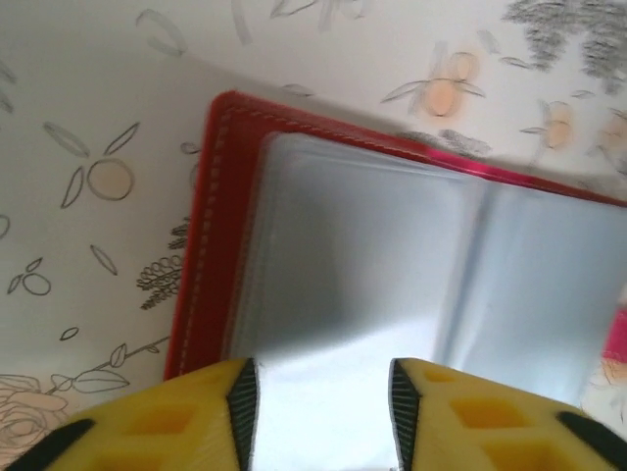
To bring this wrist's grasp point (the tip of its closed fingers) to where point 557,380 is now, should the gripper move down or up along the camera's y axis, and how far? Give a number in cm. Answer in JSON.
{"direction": "down", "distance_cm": 2.2}

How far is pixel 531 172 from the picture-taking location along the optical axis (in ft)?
0.413

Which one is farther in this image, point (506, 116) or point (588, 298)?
point (588, 298)

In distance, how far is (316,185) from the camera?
94mm

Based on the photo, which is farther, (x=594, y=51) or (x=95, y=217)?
(x=594, y=51)

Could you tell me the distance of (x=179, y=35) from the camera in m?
0.084

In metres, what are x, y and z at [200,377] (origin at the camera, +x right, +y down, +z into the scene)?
(-0.024, 0.029, 0.079)

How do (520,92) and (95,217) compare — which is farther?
(520,92)

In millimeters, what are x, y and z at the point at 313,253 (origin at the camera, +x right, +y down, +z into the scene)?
(-1, 5, 99)

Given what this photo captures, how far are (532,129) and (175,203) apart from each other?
111 mm

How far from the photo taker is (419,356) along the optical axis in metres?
0.122

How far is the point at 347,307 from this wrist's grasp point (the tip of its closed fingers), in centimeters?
2.1

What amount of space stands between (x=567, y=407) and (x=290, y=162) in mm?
73

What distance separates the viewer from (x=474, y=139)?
116 mm

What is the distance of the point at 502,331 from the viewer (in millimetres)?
131

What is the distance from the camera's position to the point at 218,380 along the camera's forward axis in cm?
7.8

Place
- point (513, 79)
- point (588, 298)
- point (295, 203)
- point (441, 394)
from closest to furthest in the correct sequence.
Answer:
point (441, 394), point (295, 203), point (513, 79), point (588, 298)

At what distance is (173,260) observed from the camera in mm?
93

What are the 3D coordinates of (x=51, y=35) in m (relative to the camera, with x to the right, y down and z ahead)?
(-0.054, -0.041, 0.077)

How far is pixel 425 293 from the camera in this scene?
11.7 centimetres

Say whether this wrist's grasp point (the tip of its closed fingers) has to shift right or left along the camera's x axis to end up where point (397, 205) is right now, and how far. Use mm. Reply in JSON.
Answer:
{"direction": "right", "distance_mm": 20}

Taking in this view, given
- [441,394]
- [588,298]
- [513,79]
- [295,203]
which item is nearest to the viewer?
[441,394]

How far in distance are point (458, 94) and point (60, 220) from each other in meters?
0.108

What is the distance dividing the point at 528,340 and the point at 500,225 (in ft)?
0.155

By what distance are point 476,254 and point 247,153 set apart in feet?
0.256

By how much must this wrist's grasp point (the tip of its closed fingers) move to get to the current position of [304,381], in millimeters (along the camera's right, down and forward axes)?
(-5, 7, 15)
